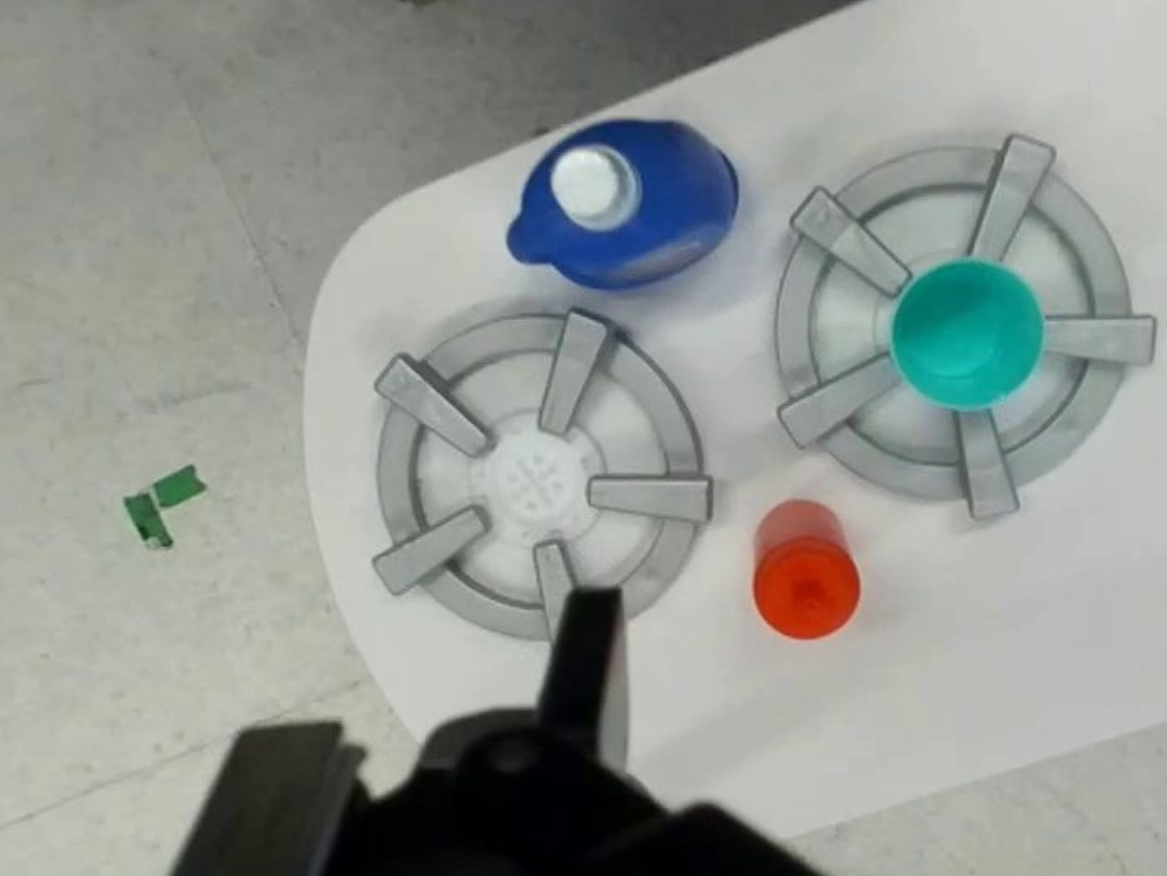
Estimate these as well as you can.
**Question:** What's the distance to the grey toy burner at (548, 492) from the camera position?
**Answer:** 47.7 centimeters.

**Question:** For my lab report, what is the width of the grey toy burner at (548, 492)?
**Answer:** 13.2 centimeters.

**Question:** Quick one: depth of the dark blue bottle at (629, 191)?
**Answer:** 36.0 centimeters.

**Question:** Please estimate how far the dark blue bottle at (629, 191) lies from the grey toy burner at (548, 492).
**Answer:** 15.2 centimeters.

